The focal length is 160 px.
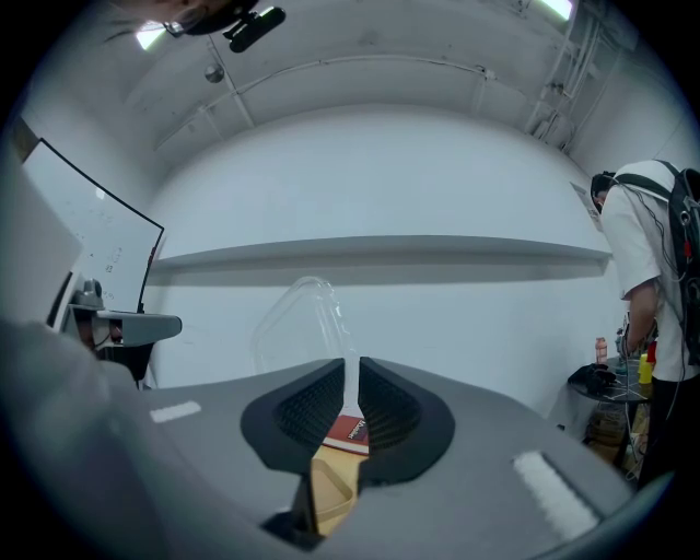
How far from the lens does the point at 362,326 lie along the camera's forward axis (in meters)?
0.669

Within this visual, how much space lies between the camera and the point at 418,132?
88.1 cm

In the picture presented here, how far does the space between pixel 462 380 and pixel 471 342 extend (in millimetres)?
162

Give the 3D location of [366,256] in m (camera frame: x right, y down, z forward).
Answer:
(0.069, -0.101, 0.774)

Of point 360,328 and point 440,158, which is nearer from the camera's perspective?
point 360,328

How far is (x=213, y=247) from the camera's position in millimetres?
705

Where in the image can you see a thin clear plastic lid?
(296, 323)

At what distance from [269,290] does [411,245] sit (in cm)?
70.3

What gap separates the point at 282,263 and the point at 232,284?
328mm

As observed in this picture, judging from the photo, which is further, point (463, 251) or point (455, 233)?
point (463, 251)

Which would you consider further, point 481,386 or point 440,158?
point 440,158

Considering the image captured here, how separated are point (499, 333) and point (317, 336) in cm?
82.2

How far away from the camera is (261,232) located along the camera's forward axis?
0.693 m

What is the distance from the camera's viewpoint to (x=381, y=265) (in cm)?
75.5

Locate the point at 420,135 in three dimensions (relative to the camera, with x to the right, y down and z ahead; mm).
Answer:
(465, -975, 870)

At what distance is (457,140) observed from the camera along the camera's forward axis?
0.837 meters

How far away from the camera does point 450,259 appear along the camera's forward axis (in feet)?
2.401

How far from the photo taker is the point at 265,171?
0.876 m
